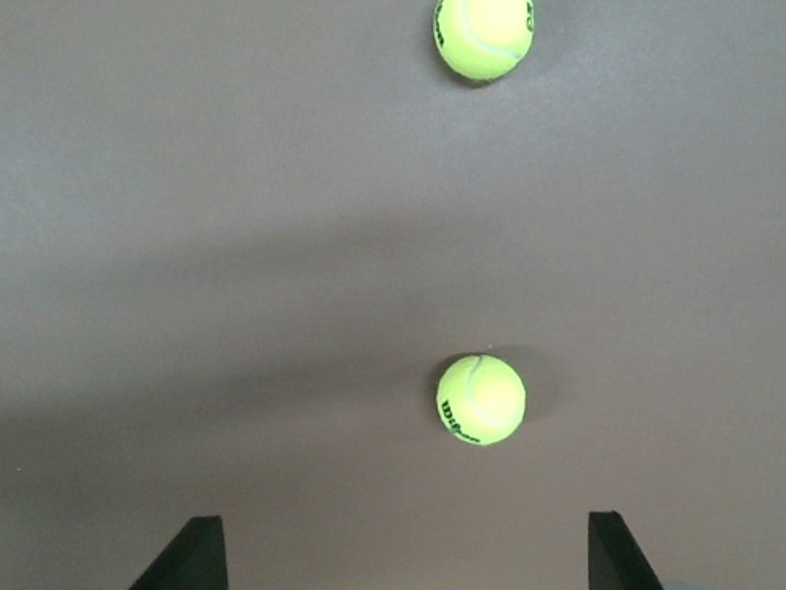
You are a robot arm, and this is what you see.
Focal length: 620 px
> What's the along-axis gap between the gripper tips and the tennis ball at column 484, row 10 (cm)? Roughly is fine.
25 cm
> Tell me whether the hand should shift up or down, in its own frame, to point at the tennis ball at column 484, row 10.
Up
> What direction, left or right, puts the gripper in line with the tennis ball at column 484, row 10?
Right
